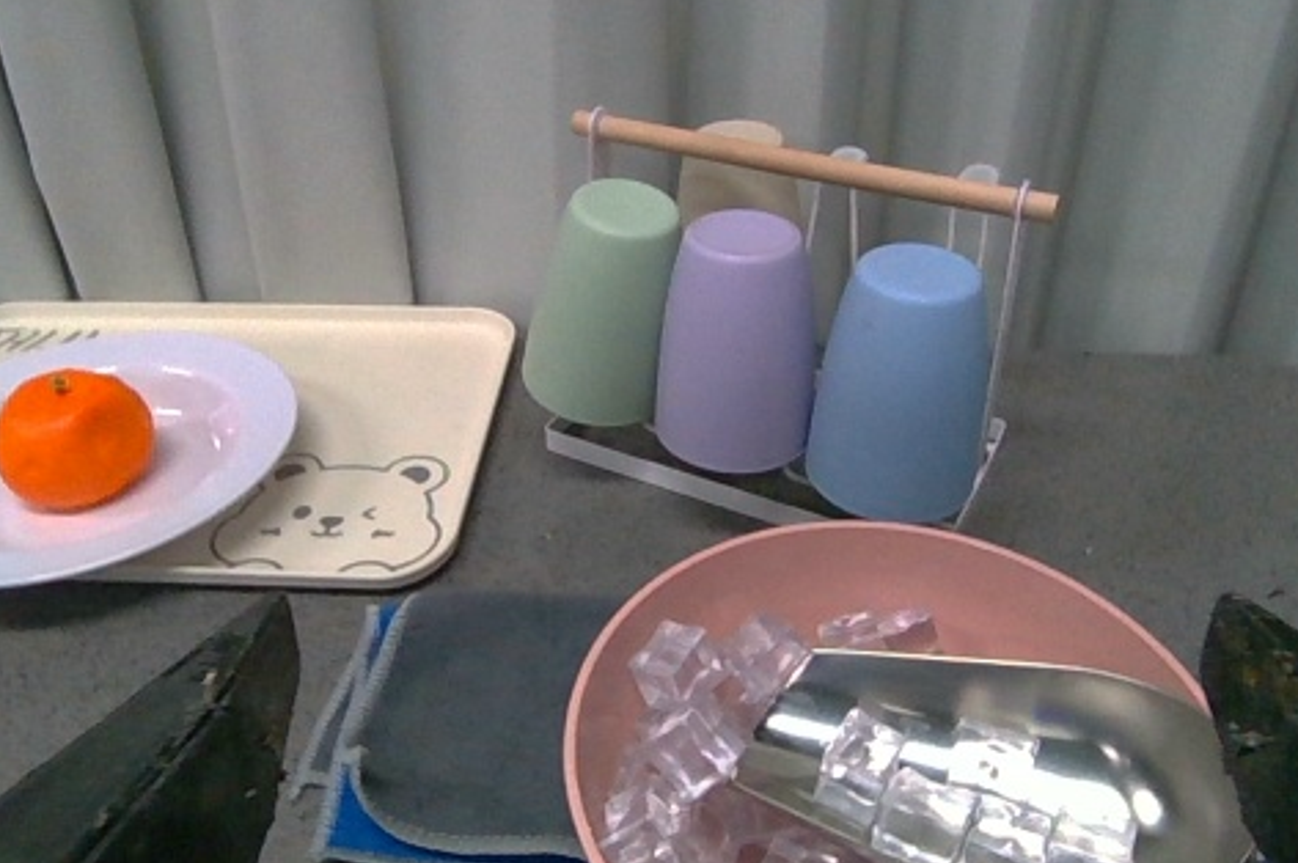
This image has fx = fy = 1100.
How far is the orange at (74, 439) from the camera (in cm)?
56.9
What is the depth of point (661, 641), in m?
0.379
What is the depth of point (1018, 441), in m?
0.638
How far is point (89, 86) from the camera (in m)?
0.652
